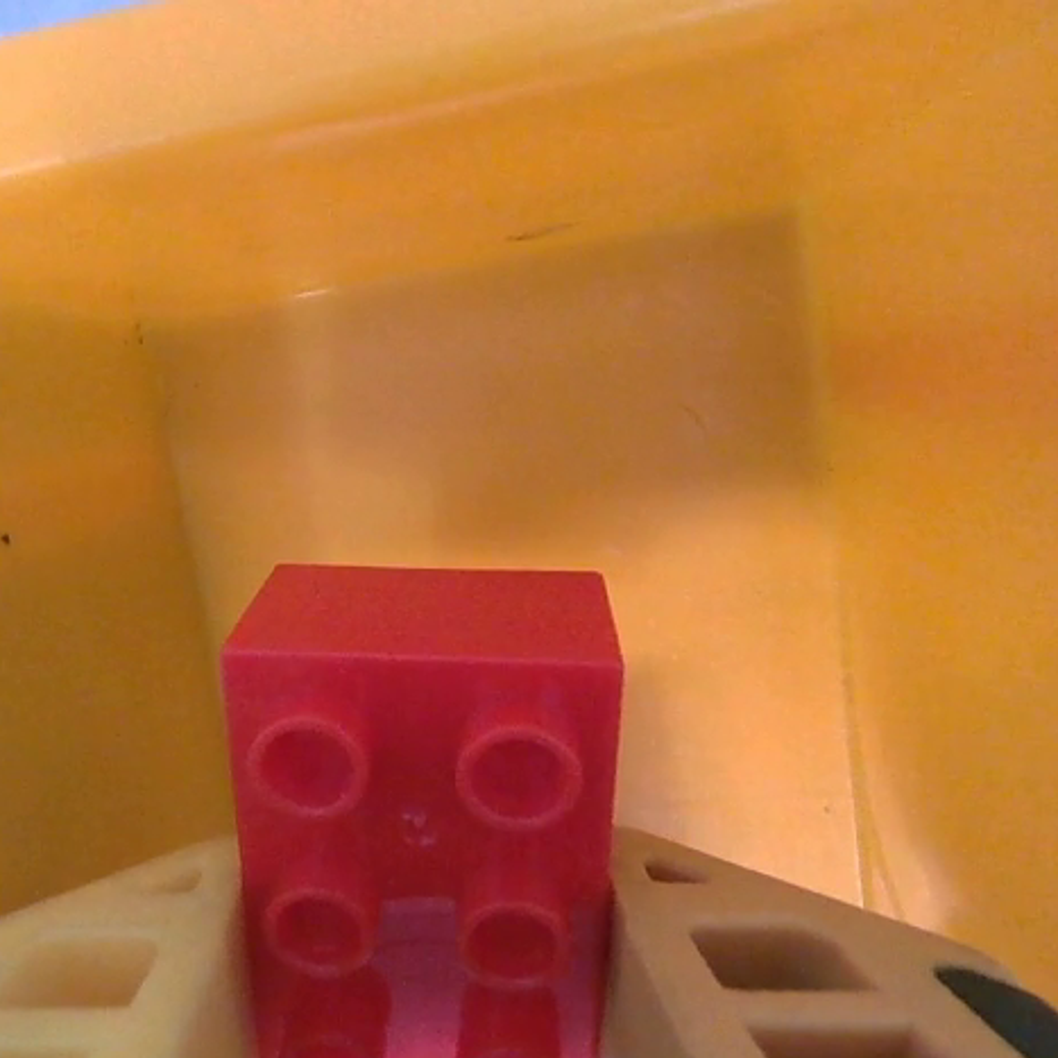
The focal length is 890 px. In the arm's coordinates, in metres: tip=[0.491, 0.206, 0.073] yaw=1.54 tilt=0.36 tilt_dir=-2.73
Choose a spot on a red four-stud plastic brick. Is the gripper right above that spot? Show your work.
Red four-stud plastic brick: pixel (427, 714)
Going straight down, the gripper lands at: (422, 882)
Gap right in the picture ≈ 0.003 m
Gap up in the picture ≈ 0.024 m
Picture right, in the arm's axes = (cos(yaw), sin(yaw)) = (cos(1.54), sin(1.54)) = (0.031, 1.000)
Picture up, in the arm's axes = (-sin(yaw), cos(yaw)) = (-1.000, 0.031)
Move = gap right × picture right + gap up × picture up = 0.003 × (0.031, 1.000) + 0.024 × (-1.000, 0.031) = (-0.024, 0.004) m
New position = tip + move = (0.491, 0.206) + (-0.024, 0.004) = (0.467, 0.210) m
Length of the move = √((-0.024)² + 0.004²) = 0.024 m
Lined up (within 0.02 m)? 0.024 ≥ 0.02, so no
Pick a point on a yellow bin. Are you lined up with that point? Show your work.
Yellow bin: pixel (732, 306)
Going straight down, the gripper lands at: (422, 882)
Gap right in the picture ≈ 0.038 m
Gap up in the picture ≈ 0.063 m
Picture right, in the arm's axes = (cos(yaw), sin(yaw)) = (cos(1.54), sin(1.54)) = (0.031, 1.000)
Picture up, in the arm's axes = (-sin(yaw), cos(yaw)) = (-1.000, 0.031)
Move = gap right × picture right + gap up × picture up = 0.038 × (0.031, 1.000) + 0.063 × (-1.000, 0.031) = (-0.062, 0.040) m
New position = tip + move = (0.491, 0.206) + (-0.062, 0.040) = (0.429, 0.246) m
Length of the move = √((-0.062)² + 0.040²) = 0.074 m
Lined up (within 0.02 m)? 0.074 ≥ 0.02, so no
